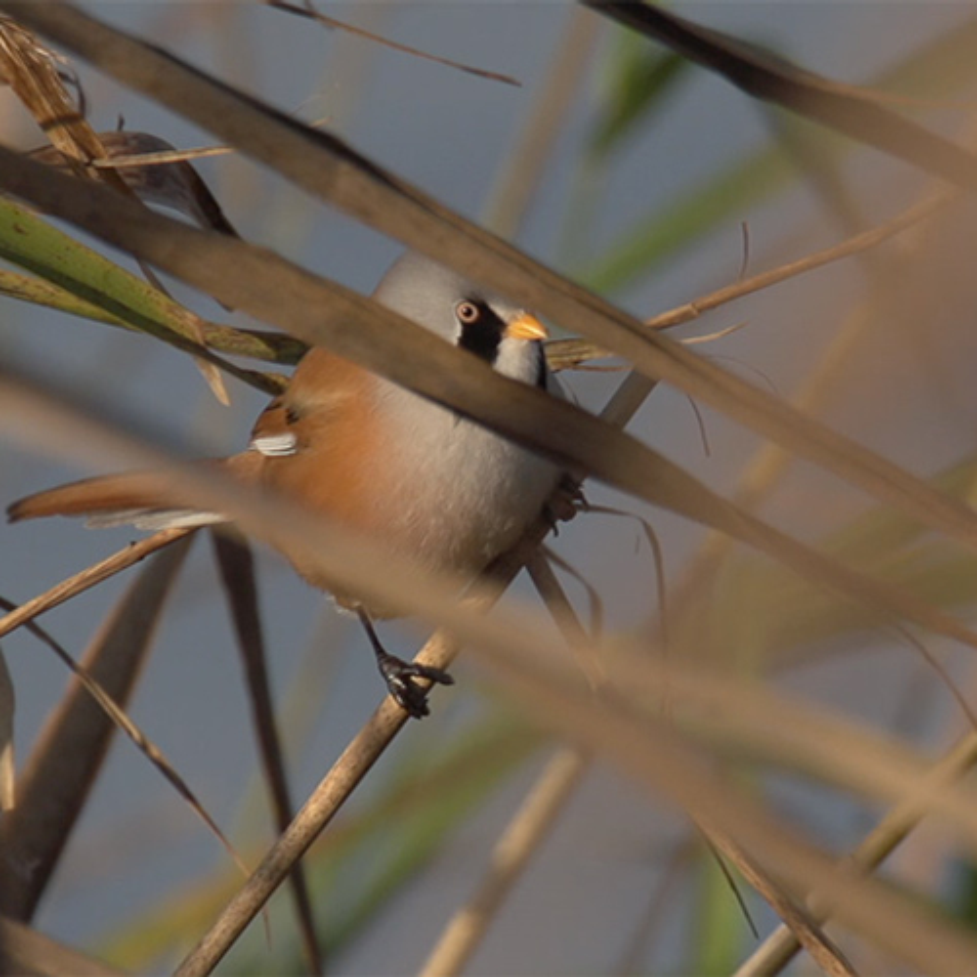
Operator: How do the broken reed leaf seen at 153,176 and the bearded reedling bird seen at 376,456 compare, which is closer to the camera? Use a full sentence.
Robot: In the depth comparison of the broken reed leaf seen at 153,176 and the bearded reedling bird seen at 376,456, the closer one is the broken reed leaf.
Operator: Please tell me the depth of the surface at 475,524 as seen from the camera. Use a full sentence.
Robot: Relative to the camera, the surface at 475,524 sits at a depth of 0.549m.
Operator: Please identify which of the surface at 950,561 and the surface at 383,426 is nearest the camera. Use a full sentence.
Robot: Of the surface at 950,561 and the surface at 383,426, the one in front from the camera's view is the surface at 950,561.
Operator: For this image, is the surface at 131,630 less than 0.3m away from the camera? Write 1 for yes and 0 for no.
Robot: 0
